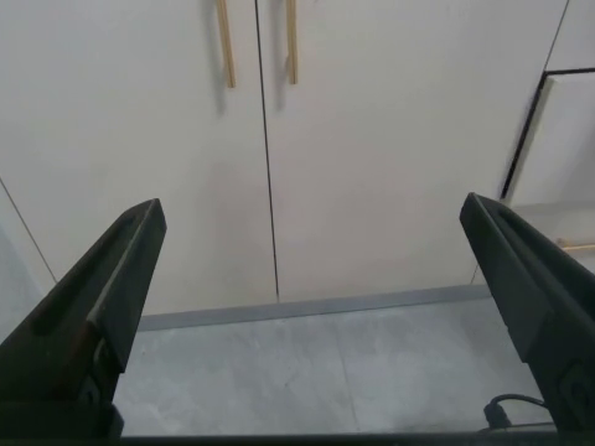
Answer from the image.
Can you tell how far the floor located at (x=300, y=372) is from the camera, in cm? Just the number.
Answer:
85.5
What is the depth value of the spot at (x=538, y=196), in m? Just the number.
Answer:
0.765
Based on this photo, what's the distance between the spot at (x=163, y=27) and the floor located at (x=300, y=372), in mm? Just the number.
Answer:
690
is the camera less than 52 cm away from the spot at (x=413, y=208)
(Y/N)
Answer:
N.
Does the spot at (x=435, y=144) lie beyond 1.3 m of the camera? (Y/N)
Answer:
N.
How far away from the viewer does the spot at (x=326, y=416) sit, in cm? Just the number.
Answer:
78.9
